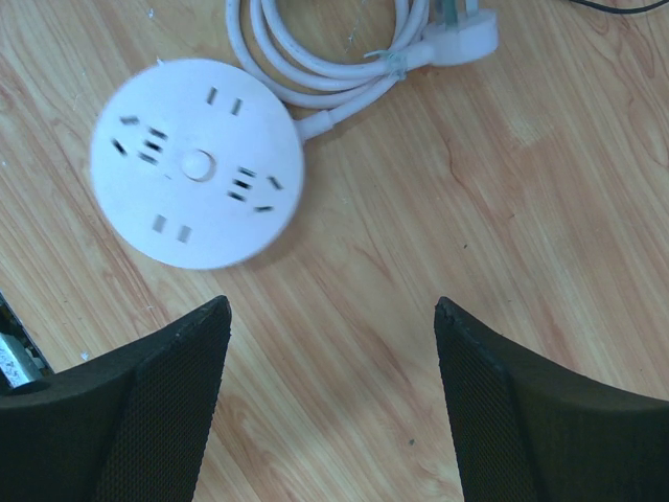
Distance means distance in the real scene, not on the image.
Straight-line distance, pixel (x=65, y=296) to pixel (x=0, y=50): 13.2 cm.
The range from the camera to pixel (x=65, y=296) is 24.9 cm.
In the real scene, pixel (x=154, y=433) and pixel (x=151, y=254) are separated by 14.8 cm, point to point.
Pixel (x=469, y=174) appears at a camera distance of 25.1 cm.
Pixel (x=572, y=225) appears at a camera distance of 25.6 cm.
